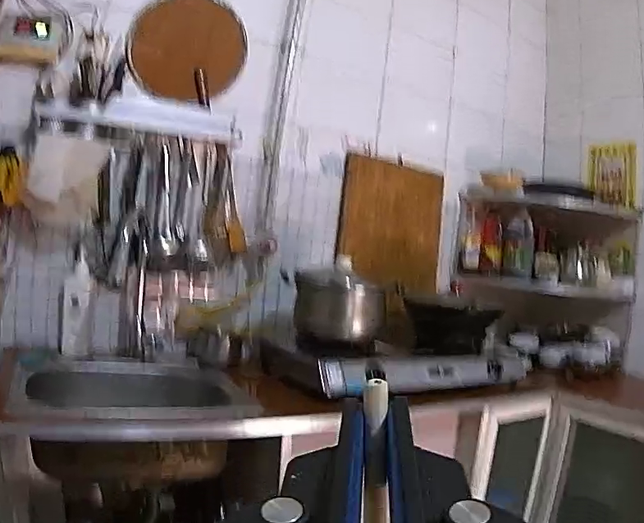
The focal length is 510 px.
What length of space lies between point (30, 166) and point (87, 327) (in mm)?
448

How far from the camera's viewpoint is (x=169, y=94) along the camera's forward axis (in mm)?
1348

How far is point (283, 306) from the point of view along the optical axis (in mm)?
1542

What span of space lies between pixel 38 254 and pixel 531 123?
6.705 feet

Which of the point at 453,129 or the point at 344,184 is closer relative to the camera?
the point at 344,184

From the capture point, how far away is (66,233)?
1.251m

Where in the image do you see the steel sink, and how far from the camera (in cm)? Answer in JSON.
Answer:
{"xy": [127, 395], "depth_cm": 97.5}

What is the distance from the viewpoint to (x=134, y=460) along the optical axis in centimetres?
87.8

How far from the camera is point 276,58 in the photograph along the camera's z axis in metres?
1.520

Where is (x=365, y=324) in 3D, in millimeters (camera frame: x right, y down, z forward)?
(107, 155, 1248)

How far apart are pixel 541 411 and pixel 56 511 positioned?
1489mm

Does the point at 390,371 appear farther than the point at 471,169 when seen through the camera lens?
No

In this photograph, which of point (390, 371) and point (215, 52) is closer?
point (390, 371)

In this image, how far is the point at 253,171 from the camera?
1.497 metres

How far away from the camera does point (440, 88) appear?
6.086 feet

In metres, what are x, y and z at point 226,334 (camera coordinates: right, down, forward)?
(-0.265, 0.198, 1.381)

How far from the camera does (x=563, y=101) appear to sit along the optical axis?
2091 mm

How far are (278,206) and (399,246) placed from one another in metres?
0.465
